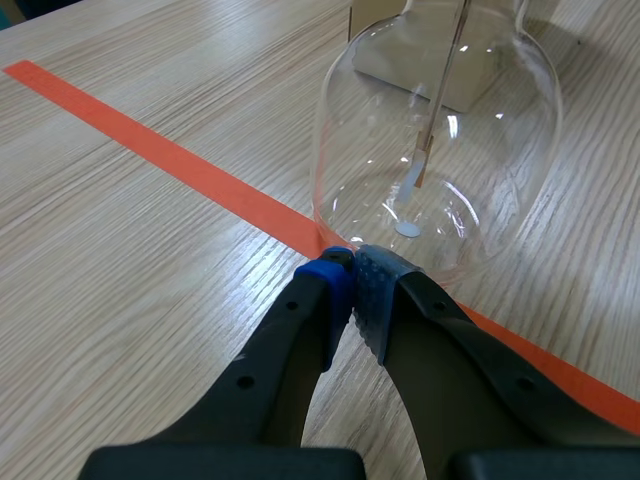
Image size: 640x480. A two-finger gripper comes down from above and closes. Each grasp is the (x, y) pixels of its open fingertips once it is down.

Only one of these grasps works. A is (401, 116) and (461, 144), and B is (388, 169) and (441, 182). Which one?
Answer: A

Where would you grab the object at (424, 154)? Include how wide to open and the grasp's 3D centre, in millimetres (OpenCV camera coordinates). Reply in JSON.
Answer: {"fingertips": [[397, 141], [447, 151]], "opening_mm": 29, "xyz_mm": [57, -59, 227]}

